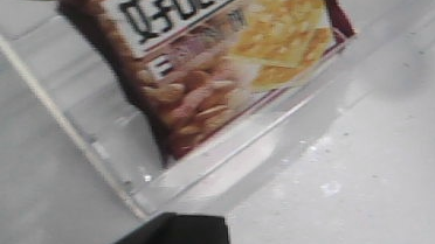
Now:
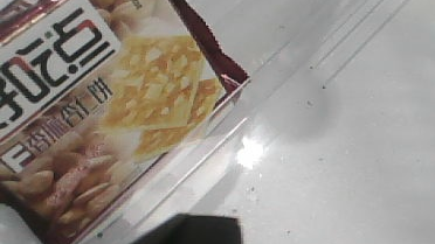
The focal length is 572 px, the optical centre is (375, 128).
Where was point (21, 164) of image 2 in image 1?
[162, 73]
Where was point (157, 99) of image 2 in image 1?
[279, 38]
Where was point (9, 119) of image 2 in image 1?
[161, 31]
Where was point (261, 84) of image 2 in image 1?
[364, 42]
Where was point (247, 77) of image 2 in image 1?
[353, 33]
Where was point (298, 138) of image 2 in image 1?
[393, 95]
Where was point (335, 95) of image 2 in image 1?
[431, 61]
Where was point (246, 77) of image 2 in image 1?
[352, 33]
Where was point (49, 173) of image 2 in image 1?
[181, 86]
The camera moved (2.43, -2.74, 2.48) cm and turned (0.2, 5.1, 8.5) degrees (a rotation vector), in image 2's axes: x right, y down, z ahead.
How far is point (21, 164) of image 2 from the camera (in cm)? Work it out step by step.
Match in image 1: (162, 73)
Lens distortion: too large to triangulate
Estimated depth ≈ 27.8 cm
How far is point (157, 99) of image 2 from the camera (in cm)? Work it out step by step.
Match in image 1: (279, 38)
Lens distortion: small
Without the rotation = (279, 38) rotated by (-0.2, -5.1, -8.5) degrees = (213, 58)
Shift in x = 213 - 157 = 56 px
Pixels from centre = 213 - 375 = -162 px
Depth = (focal length · move right - pixels from centre · move ahead) / shift = (572 · 2.43 - (-162) · 2.48) / 56 = (1389.96 - (-401.76)) / 56 = 1791.72 / 56 = 32.0 cm
